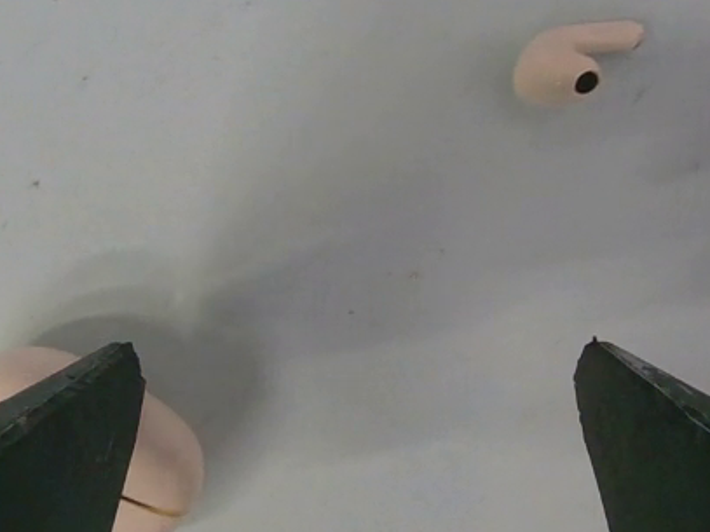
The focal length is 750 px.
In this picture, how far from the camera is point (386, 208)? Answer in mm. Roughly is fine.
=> Somewhere near 168 mm.
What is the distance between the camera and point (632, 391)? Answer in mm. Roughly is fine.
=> Its depth is about 119 mm.
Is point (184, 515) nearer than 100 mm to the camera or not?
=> no
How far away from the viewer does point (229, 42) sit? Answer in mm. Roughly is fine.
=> Its depth is about 152 mm.
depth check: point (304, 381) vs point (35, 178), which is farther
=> Point (304, 381).
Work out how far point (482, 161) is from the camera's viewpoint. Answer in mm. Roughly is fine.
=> I'd say 169 mm.
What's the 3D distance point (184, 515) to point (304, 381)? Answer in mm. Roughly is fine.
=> About 42 mm, straight-line.
